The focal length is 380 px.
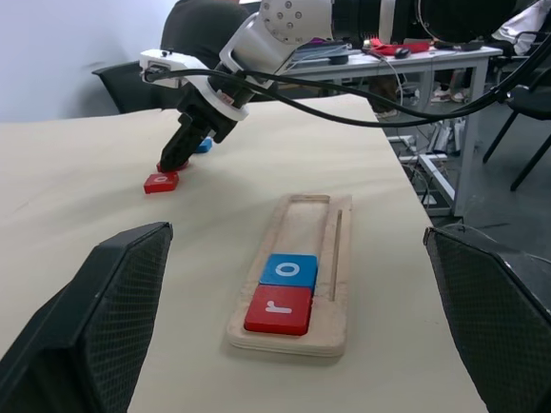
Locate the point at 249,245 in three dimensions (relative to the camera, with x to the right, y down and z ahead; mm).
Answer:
(-18, 28, 263)

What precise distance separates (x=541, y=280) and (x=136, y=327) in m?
0.077

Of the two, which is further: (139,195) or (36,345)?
(139,195)

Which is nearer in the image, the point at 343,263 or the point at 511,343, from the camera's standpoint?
the point at 511,343

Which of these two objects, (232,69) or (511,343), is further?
(232,69)

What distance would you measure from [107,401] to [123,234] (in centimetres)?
3.6

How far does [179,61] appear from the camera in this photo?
349mm

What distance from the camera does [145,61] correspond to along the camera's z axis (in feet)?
1.165

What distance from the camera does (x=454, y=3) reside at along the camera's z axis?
0.255 metres

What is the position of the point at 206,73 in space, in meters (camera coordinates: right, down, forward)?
(-0.065, -0.124, 0.350)

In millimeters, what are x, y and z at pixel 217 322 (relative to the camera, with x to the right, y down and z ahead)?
(-31, 63, 200)

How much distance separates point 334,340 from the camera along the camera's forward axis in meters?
0.172

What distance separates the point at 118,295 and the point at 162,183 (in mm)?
312

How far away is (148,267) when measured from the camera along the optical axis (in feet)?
0.274

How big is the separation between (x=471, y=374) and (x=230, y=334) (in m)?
0.126

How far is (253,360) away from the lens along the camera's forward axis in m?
0.175

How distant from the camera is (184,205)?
337 millimetres

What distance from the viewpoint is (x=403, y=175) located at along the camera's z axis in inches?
13.35

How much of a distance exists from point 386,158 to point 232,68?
0.578 feet

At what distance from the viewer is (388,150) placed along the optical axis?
397 millimetres

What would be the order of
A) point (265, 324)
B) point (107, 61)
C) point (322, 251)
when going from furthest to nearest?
1. point (107, 61)
2. point (322, 251)
3. point (265, 324)

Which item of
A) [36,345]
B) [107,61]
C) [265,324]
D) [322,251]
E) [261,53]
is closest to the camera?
[36,345]
